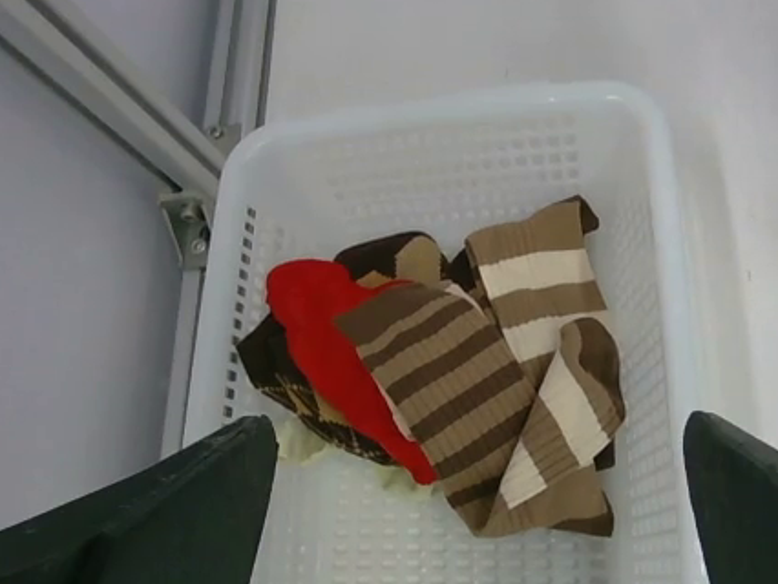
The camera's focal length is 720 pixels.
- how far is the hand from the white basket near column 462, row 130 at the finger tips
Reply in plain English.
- 306 millimetres in a straight line.
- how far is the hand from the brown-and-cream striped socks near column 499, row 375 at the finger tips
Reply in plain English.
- 253 millimetres in a straight line.
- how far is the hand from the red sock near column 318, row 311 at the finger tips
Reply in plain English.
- 317 millimetres in a straight line.
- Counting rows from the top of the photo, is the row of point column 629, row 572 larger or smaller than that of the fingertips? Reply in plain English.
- The row number is larger for point column 629, row 572.
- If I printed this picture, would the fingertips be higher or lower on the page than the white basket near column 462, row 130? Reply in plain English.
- In the picture, the fingertips appear lower than the white basket near column 462, row 130.
